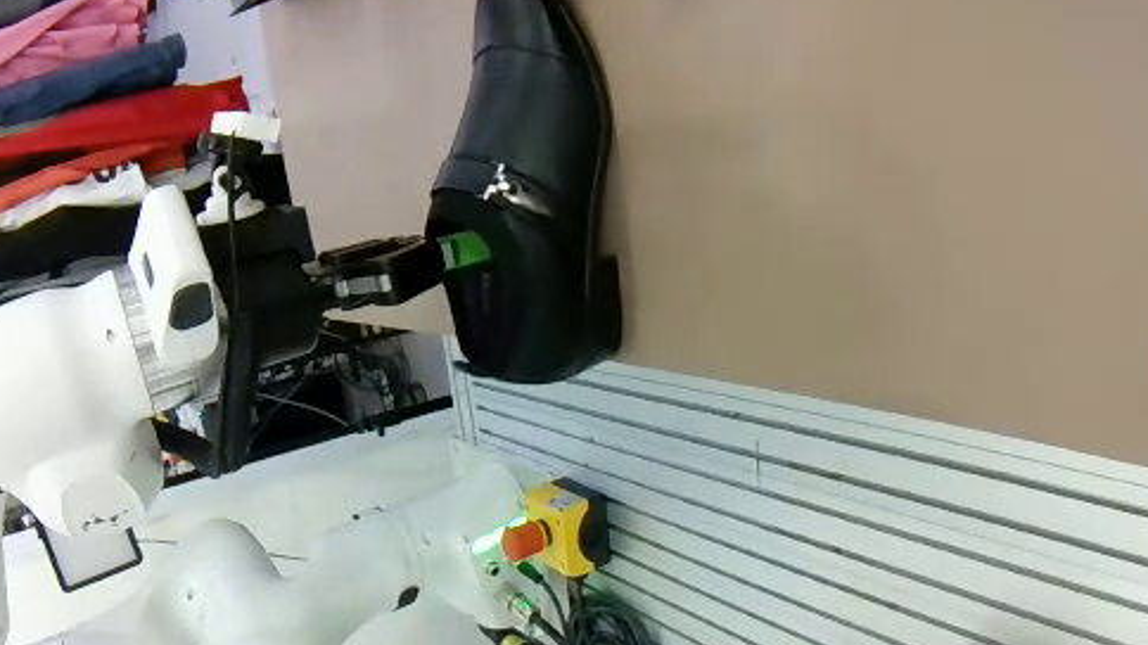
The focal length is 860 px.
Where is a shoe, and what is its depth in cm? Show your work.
Position in the image: (534, 292)
Edge pixels: (439, 172), (605, 164)
Apparent span = sqrt((605 - 439)^2 + (172 - 164)^2) = 166 px
Actual span: about 10.2 cm
Depth = focal length * actual span / apparent span = 860 * 10.2 / 166 = 52.8 cm
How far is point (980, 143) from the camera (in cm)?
30.8
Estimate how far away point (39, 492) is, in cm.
43.5
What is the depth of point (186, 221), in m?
0.41
